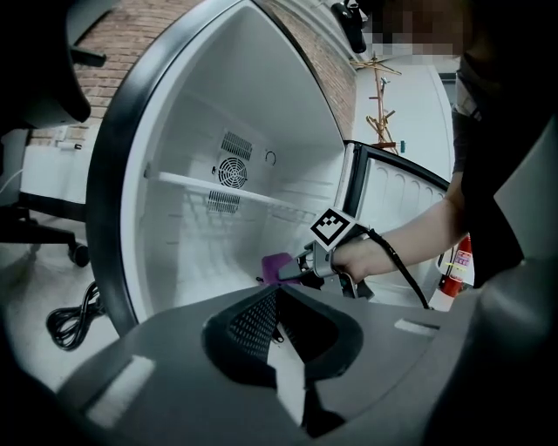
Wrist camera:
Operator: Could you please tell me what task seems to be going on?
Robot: Wiping the inside of a fridge
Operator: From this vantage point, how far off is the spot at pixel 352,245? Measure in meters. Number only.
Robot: 0.188
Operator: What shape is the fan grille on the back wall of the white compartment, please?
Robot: Round
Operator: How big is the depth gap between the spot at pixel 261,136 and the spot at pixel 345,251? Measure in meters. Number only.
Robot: 0.157
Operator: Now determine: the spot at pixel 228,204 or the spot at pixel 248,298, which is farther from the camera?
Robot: spot at pixel 228,204
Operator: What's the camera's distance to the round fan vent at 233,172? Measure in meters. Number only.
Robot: 0.316
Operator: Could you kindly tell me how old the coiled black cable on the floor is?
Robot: I'm sorry, but the cable's age can't be told from this photo.
